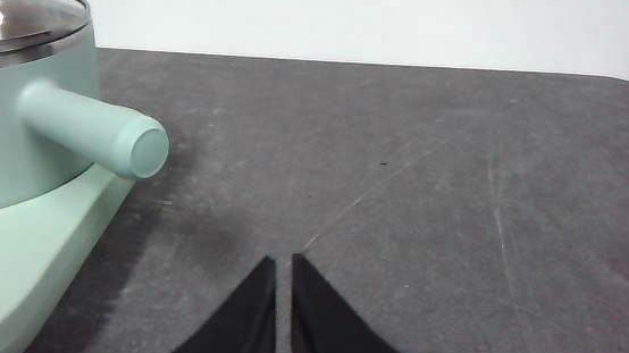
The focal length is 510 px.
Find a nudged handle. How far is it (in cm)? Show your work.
Location: (115, 135)
Endpoints: (80, 153), (105, 103)
Size in pixels = √((105 - 80)² + (153 - 103)²) = 56 px
True size ≈ 2.7 cm
Depth = focal length · true size / size in pixels = 510 · 2.7 / 56 = 24.6 cm
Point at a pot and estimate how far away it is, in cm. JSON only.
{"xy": [8, 118], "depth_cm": 26.8}
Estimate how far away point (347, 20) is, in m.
0.682
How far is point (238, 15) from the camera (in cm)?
69.2
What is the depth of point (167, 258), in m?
0.339
